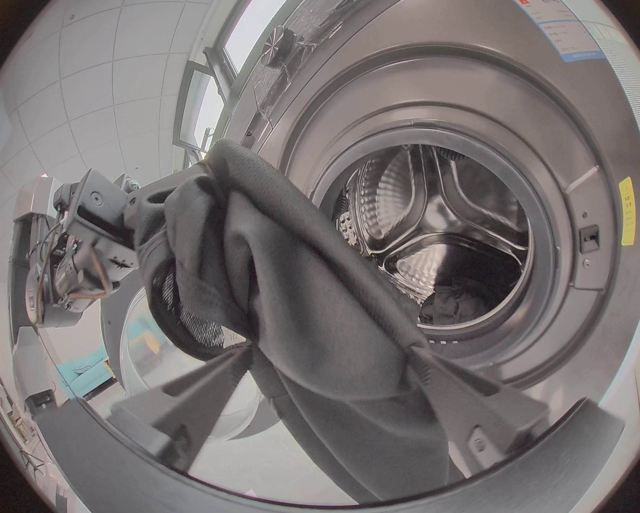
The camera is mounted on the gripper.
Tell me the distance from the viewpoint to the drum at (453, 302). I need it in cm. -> 33.3 cm.
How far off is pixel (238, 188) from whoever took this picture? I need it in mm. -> 83 mm.
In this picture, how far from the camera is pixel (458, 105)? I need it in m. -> 0.098 m.
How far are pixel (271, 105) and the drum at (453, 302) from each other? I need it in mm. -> 484 mm.
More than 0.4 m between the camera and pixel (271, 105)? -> No.
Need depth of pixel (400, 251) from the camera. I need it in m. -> 0.504 m.
